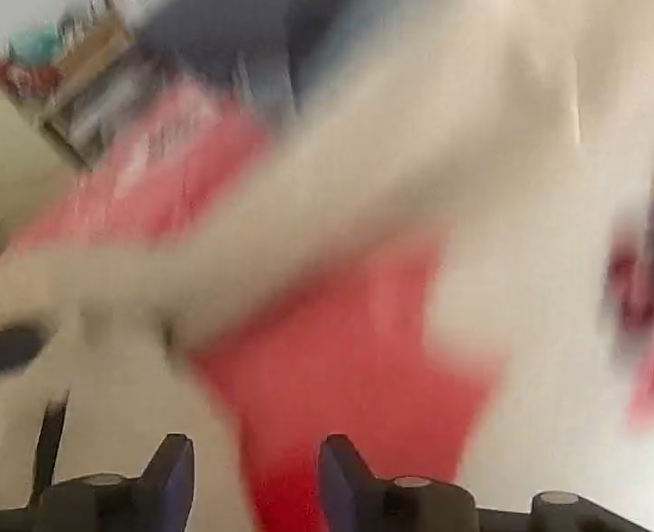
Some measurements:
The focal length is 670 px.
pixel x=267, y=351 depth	27 cm.
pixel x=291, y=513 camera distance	19 cm.
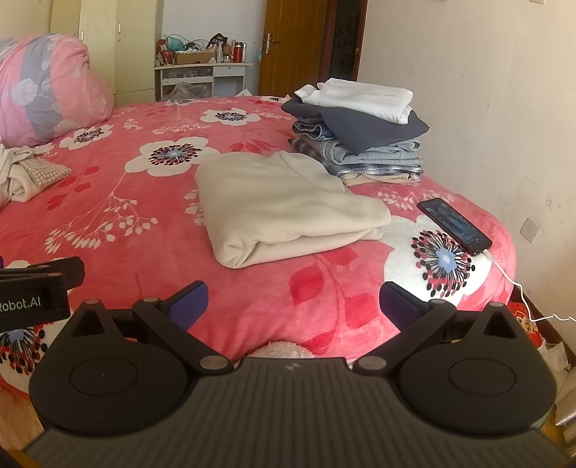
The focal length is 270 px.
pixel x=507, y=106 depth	82 cm.
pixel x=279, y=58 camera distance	210 cm.
